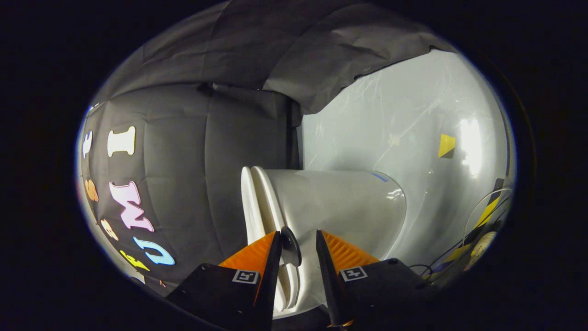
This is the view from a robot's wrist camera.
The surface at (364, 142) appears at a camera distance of 402 millimeters.
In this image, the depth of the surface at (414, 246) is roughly 219 millimeters.
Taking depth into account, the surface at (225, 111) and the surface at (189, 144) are 232 millimeters apart.
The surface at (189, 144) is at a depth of 519 millimeters.
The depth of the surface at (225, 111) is 570 millimeters.
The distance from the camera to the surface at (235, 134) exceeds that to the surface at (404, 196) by 342 millimeters.
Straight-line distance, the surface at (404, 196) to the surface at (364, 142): 213 millimeters.
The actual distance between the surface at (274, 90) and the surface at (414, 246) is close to 848 millimeters.
